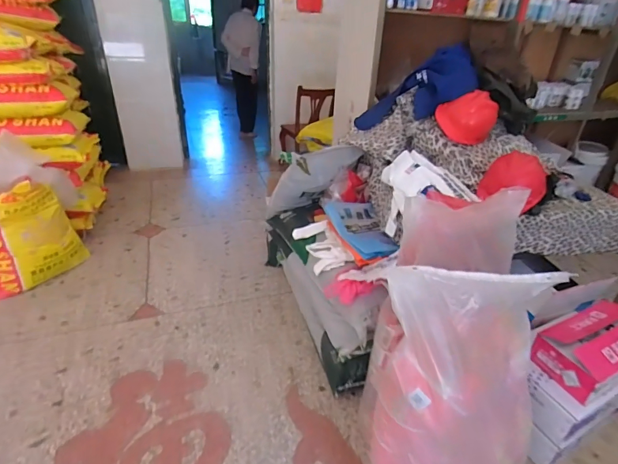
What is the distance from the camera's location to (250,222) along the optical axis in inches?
91.42

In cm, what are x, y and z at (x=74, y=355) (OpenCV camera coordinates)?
(-91.9, 48.7, 155.4)

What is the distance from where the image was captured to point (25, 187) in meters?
1.76

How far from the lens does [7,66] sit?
1836 mm

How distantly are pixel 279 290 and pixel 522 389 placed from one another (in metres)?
1.17

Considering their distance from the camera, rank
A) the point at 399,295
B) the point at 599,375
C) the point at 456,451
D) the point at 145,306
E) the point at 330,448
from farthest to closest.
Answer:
1. the point at 145,306
2. the point at 330,448
3. the point at 599,375
4. the point at 456,451
5. the point at 399,295

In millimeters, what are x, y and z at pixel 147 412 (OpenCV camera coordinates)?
(-561, 629, 1360)

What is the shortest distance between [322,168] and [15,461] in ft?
4.69

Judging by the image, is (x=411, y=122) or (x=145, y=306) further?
(x=145, y=306)

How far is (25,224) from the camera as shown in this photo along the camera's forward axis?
173.7 centimetres

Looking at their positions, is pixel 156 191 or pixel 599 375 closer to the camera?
pixel 599 375

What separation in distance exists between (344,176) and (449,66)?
0.58 meters

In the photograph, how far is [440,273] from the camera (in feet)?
2.86

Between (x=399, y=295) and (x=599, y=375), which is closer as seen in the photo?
(x=399, y=295)

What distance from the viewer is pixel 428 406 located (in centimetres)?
86.5

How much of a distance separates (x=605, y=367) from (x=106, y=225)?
2.48 meters

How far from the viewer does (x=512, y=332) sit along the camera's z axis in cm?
97.8

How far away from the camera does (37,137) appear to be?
191.5 centimetres

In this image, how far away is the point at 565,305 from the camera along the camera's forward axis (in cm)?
136.0

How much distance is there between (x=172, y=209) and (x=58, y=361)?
116.9cm

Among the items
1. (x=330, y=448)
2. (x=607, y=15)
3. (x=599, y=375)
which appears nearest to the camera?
(x=599, y=375)

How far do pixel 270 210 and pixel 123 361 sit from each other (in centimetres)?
87.9

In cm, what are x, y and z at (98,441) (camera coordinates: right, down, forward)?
(-67.2, 67.4, 126.2)
